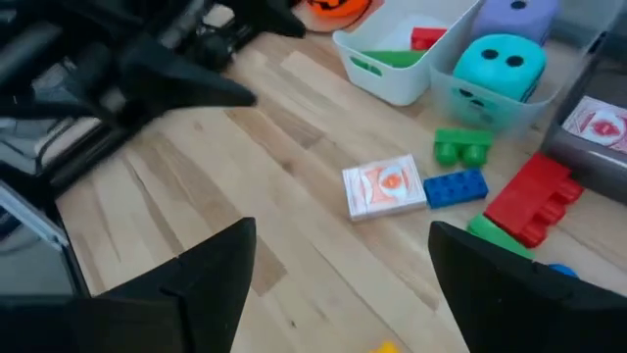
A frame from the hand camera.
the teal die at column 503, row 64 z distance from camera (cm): 35
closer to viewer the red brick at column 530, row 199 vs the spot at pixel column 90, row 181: red brick at column 530, row 199
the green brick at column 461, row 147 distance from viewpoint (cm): 39
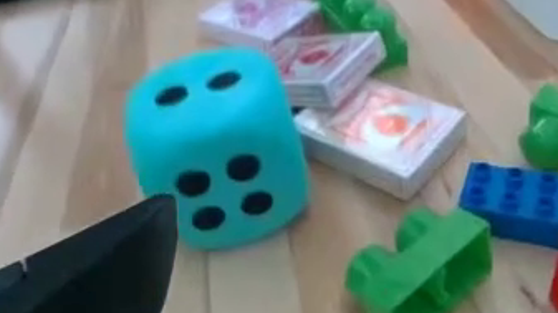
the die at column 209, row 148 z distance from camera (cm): 26
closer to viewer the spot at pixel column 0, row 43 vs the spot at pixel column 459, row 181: spot at pixel column 459, row 181
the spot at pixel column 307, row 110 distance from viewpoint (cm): 35
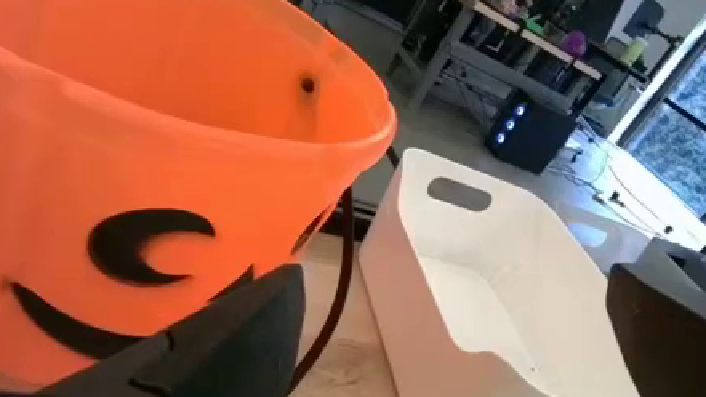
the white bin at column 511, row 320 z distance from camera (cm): 39
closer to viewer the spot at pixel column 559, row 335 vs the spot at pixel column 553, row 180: spot at pixel column 559, row 335
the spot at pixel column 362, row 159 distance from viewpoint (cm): 18
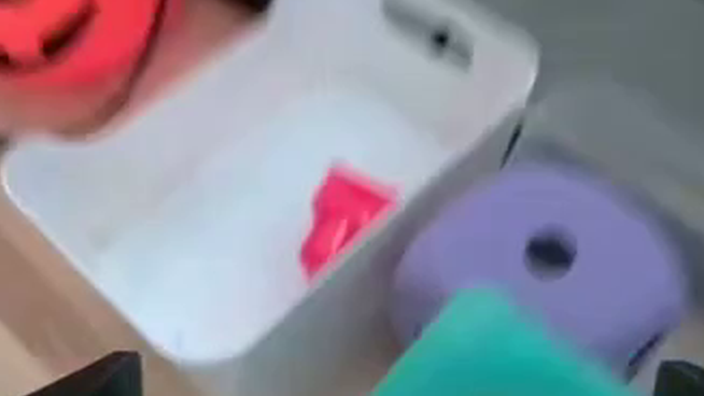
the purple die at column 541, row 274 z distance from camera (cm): 24
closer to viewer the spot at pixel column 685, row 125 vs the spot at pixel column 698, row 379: spot at pixel column 698, row 379
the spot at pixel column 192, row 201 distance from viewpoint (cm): 36
